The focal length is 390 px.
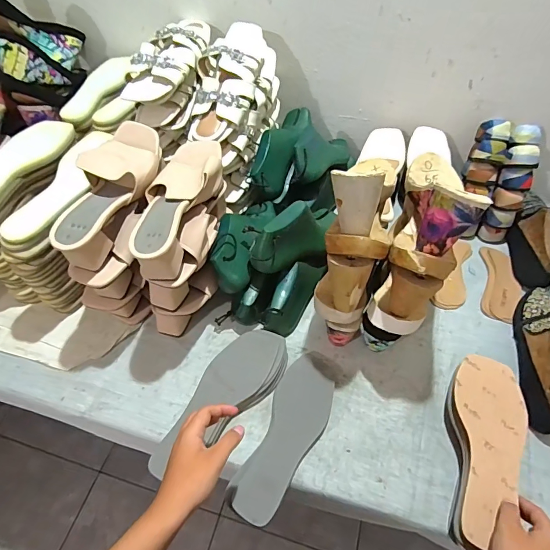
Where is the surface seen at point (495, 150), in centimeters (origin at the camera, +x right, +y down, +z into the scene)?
(38.8, -21.8, 68.5)

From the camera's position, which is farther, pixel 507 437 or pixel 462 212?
pixel 507 437

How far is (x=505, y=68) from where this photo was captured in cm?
68.2

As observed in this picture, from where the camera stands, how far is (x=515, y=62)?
0.671 m

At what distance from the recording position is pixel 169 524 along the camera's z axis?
363 mm

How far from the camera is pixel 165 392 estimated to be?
61.1 cm

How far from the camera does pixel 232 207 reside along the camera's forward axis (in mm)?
738

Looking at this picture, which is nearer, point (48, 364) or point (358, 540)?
point (48, 364)

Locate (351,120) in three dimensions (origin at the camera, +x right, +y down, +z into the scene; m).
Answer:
(0.164, -0.331, 0.834)

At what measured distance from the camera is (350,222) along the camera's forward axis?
45.9 centimetres

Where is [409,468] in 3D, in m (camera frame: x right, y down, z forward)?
(0.188, 0.272, 0.547)

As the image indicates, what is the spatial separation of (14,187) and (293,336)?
50.0 centimetres

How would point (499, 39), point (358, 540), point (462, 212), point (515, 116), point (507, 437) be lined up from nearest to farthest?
point (462, 212) → point (507, 437) → point (499, 39) → point (515, 116) → point (358, 540)

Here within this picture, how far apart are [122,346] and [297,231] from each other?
348 millimetres

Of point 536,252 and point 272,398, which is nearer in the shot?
point 272,398

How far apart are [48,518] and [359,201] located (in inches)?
51.60

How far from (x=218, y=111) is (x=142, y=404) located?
483 millimetres

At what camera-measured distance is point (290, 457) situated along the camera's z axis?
54.1cm

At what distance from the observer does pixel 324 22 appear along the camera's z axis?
69.8cm

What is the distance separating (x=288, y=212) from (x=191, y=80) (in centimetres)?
31.6

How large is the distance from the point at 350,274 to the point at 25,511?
1.264 m

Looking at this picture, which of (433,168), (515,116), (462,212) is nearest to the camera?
(462,212)

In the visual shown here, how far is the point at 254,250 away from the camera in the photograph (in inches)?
23.88
